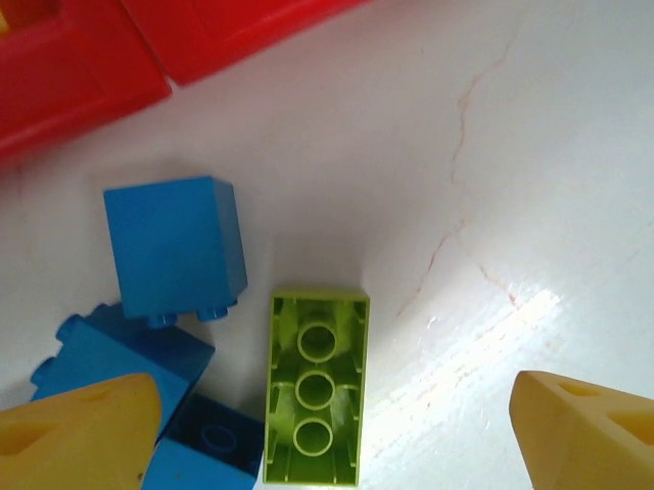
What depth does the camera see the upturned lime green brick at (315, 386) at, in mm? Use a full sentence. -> The distance from the camera to the upturned lime green brick at (315, 386) is 134 mm.
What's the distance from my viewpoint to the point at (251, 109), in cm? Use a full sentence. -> The distance from the camera to the point at (251, 109) is 14.4 cm.
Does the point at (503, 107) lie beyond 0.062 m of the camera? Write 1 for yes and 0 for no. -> 1
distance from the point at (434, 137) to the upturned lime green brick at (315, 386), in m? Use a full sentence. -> The upturned lime green brick at (315, 386) lies at a distance from the point at (434, 137) of about 0.098 m.
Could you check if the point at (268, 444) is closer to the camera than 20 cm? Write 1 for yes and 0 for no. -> 1
